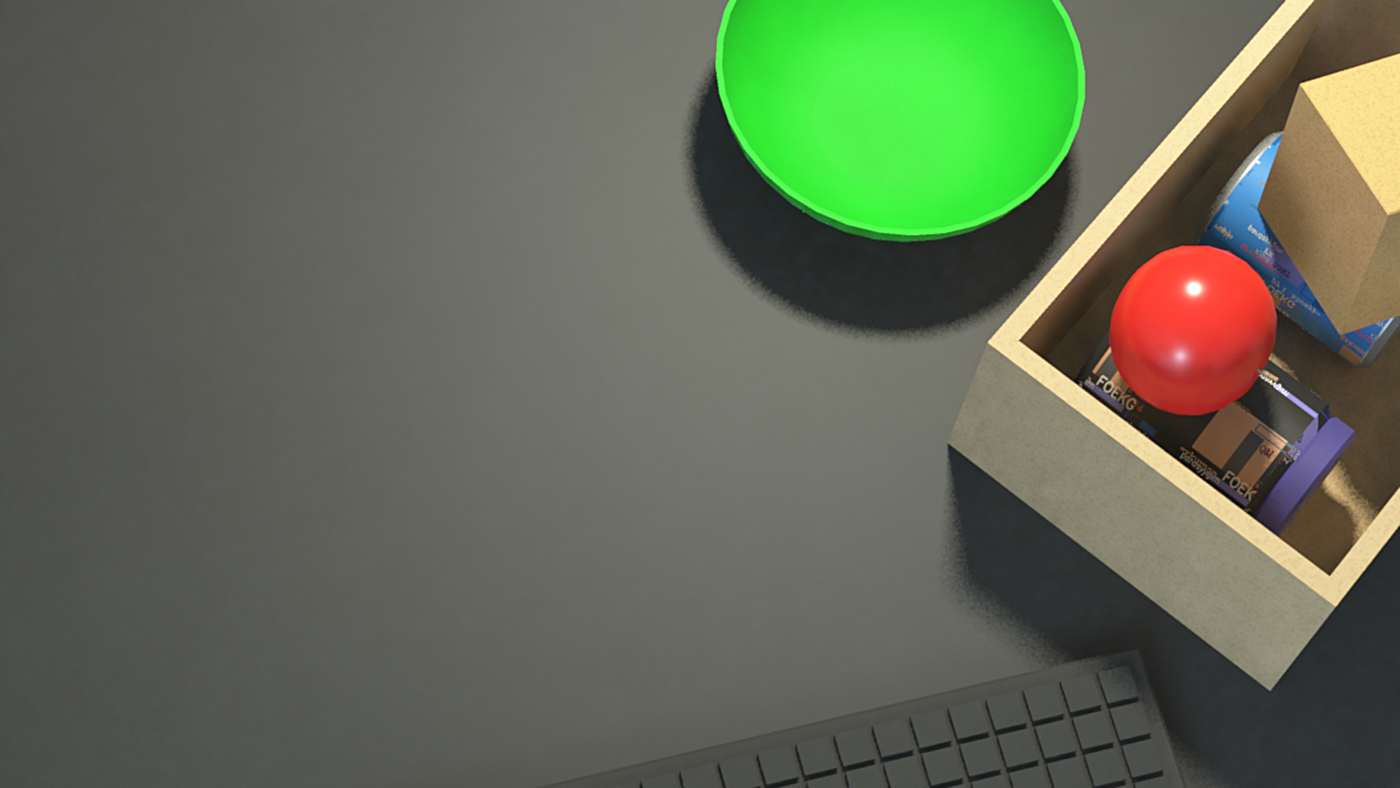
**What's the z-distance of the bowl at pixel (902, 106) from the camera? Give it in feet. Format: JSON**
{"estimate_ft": 5.5}

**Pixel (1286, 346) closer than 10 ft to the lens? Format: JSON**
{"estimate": true}

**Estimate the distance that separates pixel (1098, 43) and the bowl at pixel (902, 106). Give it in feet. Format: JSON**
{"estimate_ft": 0.4}

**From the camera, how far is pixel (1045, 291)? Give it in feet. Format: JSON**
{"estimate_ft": 5.0}

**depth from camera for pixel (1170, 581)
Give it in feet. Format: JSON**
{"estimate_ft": 5.1}

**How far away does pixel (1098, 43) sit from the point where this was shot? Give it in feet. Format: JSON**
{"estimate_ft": 5.6}

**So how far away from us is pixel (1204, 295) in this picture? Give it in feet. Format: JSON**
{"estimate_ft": 4.8}

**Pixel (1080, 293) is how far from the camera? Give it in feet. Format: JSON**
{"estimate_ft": 5.2}

